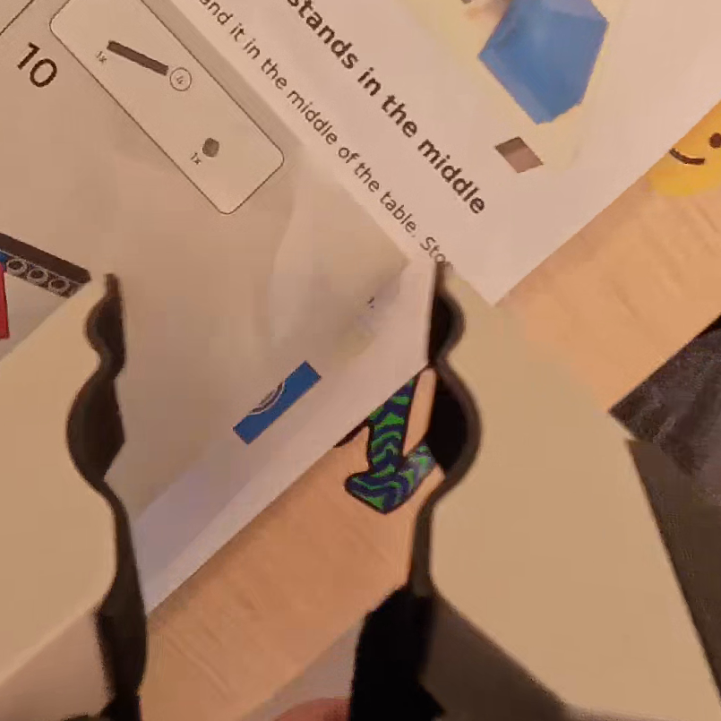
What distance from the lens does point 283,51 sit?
0.148 metres

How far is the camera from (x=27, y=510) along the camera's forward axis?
0.076 m

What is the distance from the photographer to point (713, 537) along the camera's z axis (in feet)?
0.275

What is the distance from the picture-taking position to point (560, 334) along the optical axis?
172 millimetres

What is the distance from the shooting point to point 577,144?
16.0 cm

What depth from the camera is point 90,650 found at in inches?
2.63

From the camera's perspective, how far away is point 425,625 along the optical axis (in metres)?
0.078
